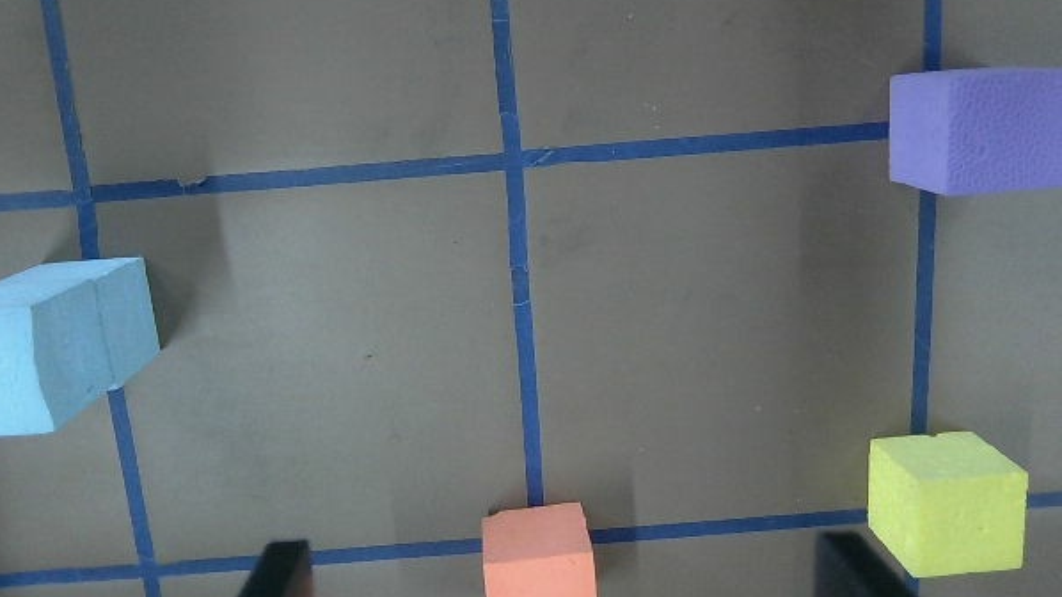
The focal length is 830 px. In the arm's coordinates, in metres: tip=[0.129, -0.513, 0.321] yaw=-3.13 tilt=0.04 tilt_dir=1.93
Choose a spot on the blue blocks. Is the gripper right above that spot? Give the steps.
Blue blocks: at (36, 349)
Spot straight below the gripper: (512, 277)
Gap right in the picture ≈ -0.214 m
Gap up in the picture ≈ -0.008 m
Picture right, in the arm's axes = (cos(yaw), sin(yaw)) = (cos(-3.13), sin(-3.13)) = (-1.000, -0.012)
Picture up, in the arm's axes = (-sin(yaw), cos(yaw)) = (0.012, -1.000)
Move = gap right × picture right + gap up × picture up = -0.214 × (-1.000, -0.012) + (-0.008) × (0.012, -1.000) = (0.214, 0.011) m
Goal = tip + move = (0.129, -0.513) + (0.214, 0.011) = (0.343, -0.502) m
Distance to move = √(0.214² + 0.011²) = 0.214 m
Lined up (within 0.02 m)? 0.214 ≥ 0.02, so no
